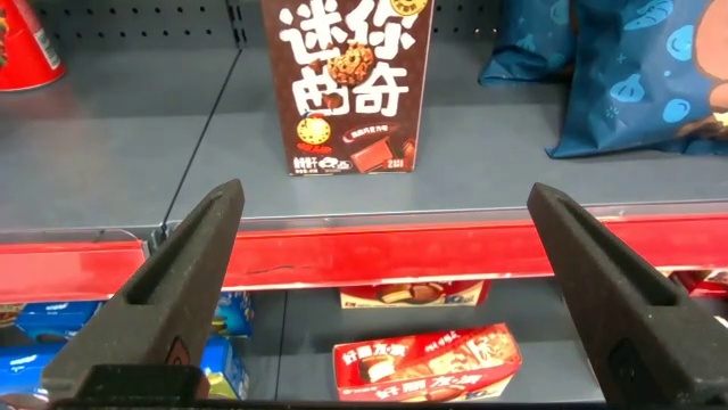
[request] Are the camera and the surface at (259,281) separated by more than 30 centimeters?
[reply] Nope
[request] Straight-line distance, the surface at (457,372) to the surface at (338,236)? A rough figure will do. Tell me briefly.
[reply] Roughly 35 centimeters in a straight line.
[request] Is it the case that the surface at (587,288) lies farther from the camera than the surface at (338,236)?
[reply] Nope
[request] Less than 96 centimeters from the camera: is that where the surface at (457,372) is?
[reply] Yep
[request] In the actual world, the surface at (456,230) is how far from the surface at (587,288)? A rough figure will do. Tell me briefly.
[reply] Somewhere around 15 centimeters.
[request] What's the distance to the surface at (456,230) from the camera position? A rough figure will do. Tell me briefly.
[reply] Roughly 24 centimeters from the viewpoint.
